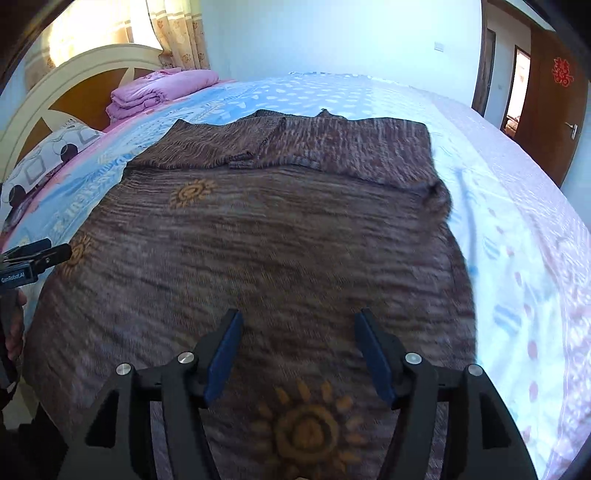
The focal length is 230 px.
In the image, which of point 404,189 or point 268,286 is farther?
point 404,189

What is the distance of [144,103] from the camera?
0.72m

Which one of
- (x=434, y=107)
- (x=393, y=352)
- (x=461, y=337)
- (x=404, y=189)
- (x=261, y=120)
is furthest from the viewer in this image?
(x=434, y=107)

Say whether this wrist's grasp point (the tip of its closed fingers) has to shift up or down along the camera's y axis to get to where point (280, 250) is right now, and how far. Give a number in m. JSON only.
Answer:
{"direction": "up", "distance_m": 0.039}

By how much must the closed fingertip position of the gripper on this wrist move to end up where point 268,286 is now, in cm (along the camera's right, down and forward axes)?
(-1.9, -1.7, 0.5)

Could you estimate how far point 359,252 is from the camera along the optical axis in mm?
147

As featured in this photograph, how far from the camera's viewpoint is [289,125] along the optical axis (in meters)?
0.28

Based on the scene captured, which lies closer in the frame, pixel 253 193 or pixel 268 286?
pixel 268 286

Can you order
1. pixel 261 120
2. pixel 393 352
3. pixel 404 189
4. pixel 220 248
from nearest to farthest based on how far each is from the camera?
pixel 393 352 < pixel 220 248 < pixel 404 189 < pixel 261 120

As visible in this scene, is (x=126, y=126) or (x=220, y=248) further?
(x=126, y=126)

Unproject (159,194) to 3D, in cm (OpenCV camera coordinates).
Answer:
(-16.0, -6.8, 21.9)

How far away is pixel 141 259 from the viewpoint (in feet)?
0.51

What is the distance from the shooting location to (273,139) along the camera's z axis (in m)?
0.26

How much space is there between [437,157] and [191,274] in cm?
33.6

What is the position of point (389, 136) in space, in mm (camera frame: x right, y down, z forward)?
(120, -155, 252)

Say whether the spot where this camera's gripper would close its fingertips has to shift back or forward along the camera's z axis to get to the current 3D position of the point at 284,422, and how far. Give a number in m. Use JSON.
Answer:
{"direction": "back", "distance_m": 0.042}

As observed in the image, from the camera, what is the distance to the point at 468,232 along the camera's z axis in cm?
15.9

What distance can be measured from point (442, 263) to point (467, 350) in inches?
2.52

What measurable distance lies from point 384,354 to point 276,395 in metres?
0.06

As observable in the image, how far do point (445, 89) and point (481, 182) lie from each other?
2.13 metres

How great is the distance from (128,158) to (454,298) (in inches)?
20.24

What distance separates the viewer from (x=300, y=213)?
6.83 inches

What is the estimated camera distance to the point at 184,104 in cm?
59.3

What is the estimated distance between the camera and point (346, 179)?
0.665 feet

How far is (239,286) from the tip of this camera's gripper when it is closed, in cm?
4.1

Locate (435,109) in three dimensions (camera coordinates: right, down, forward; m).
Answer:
(0.427, -0.449, 0.500)

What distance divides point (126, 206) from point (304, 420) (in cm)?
27.5
